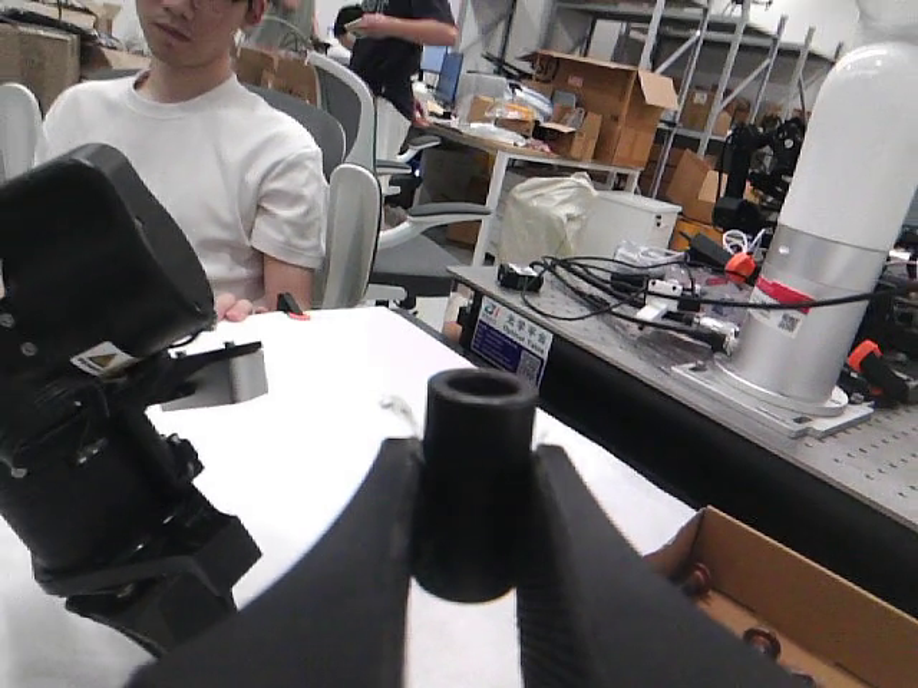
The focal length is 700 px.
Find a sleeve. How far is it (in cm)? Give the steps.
Position in the image: (474, 480)
Opposite edges: (461, 603), (487, 371)
Apparent size = √((487 - 461)² + (603 - 371)²) = 233 px
Actual size ≈ 3.7 cm
Depth = focal length × actual size / apparent size = 700 × 3.7 / 233 = 11.1 cm
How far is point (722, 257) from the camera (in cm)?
81.5
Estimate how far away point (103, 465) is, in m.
0.256
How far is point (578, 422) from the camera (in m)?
0.704
